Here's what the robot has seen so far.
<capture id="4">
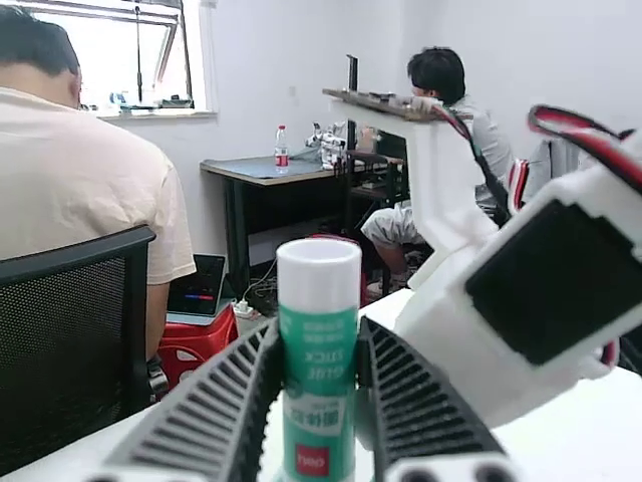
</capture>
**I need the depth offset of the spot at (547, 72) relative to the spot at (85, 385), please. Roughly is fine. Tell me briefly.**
Around 1555 mm deeper.

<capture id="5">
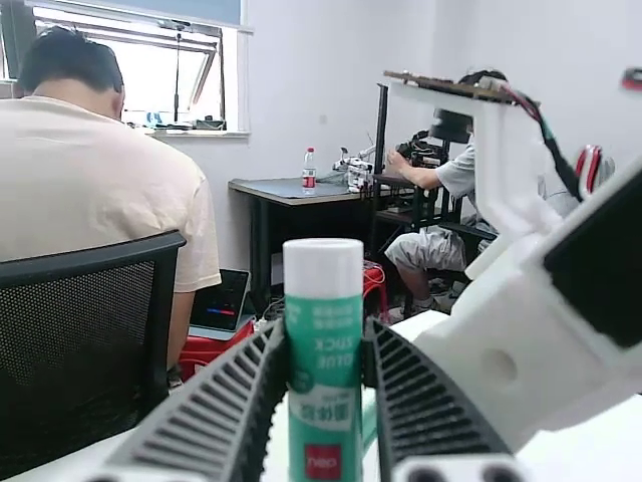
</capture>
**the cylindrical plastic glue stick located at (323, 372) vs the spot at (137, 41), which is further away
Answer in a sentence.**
The spot at (137, 41) is deeper.

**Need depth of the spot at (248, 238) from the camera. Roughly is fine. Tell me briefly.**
Maybe 2439 mm.

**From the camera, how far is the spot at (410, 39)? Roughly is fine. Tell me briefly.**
Roughly 2698 mm from the viewpoint.

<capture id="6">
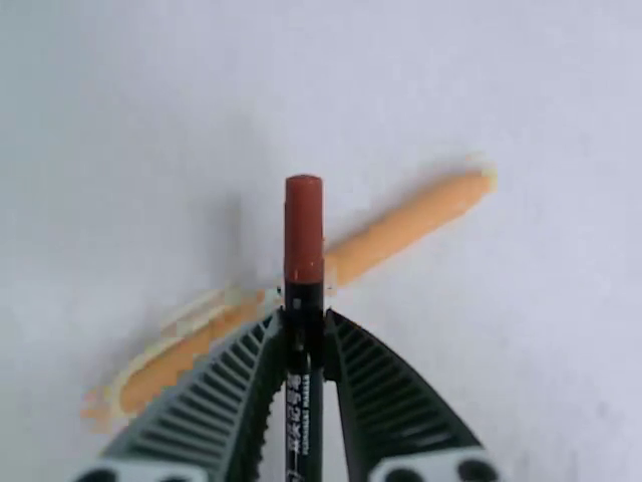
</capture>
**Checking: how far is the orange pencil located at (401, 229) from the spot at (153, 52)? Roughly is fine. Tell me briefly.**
Approximately 95 mm.

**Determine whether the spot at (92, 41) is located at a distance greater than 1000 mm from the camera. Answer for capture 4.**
yes

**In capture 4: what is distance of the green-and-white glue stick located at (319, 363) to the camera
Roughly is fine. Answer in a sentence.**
It's 109 mm away.

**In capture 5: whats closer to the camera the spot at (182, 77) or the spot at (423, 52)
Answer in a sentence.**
The spot at (182, 77) is in front.

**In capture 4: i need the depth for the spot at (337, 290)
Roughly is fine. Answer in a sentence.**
The camera is 105 mm from the spot at (337, 290).

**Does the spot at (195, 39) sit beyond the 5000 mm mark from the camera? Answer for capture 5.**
no

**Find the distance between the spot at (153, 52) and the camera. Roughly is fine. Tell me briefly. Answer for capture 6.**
Depth: 137 mm.

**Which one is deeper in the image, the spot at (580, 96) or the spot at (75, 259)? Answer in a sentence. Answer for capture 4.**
The more distant is the spot at (580, 96).

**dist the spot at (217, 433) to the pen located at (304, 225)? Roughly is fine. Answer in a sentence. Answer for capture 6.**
That's roughly 52 mm.

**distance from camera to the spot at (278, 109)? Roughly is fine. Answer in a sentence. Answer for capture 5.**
It's 2377 mm away.

